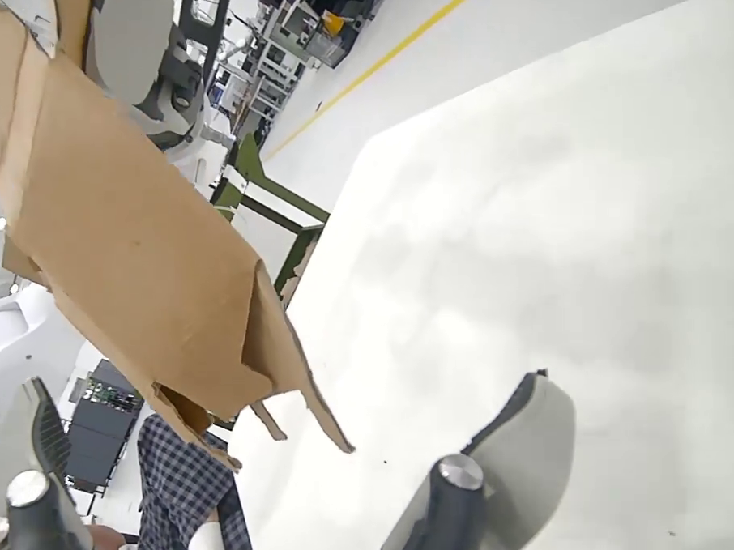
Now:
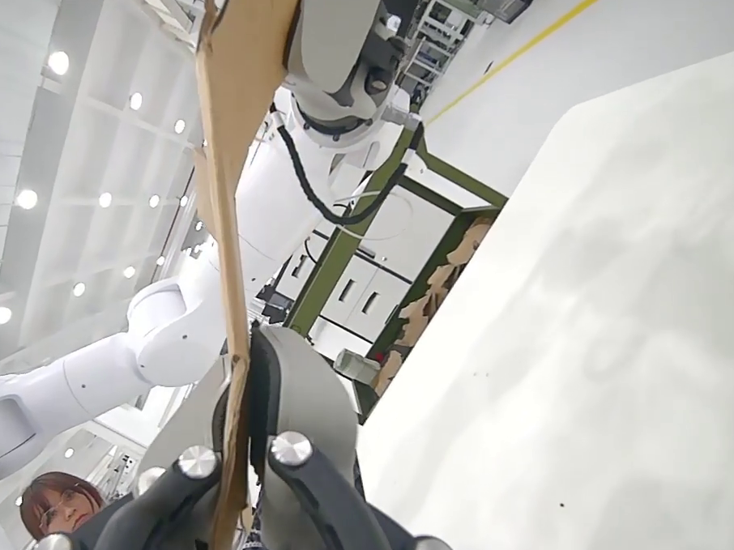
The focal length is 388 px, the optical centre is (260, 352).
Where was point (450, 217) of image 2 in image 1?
[293, 235]
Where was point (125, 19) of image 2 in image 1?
out of view
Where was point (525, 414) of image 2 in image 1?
[353, 392]
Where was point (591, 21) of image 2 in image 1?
[403, 67]
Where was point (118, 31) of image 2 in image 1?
out of view
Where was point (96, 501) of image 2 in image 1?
out of view
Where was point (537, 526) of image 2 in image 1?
[368, 484]
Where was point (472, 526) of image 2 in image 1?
[322, 498]
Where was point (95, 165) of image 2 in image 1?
out of view
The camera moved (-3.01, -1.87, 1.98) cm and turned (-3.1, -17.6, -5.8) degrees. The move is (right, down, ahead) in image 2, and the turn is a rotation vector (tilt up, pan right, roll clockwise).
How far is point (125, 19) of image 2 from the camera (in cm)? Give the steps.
Match in image 1: out of view, so can't triangulate
Estimated depth ~ 399.3 cm
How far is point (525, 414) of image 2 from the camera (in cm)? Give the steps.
Match in image 1: (353, 392)
Lens distortion: too large to triangulate
Estimated depth ~ 33.6 cm
